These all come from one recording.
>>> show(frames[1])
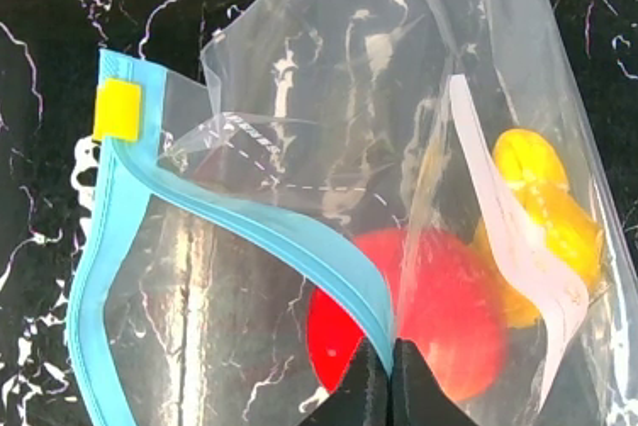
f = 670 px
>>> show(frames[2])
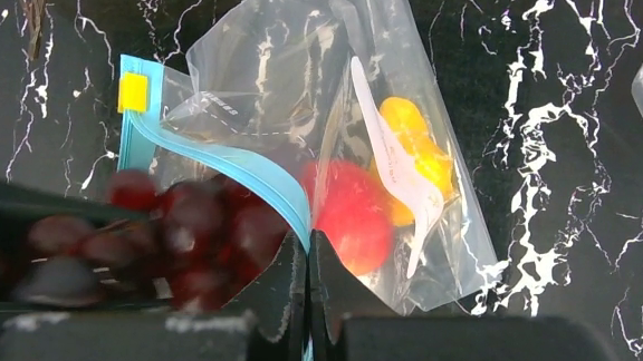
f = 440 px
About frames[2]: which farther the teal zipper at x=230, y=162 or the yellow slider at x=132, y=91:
yellow slider
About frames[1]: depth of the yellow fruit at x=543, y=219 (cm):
28.2
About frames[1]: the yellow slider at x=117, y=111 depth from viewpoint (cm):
16.0
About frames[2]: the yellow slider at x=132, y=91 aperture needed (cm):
1.1
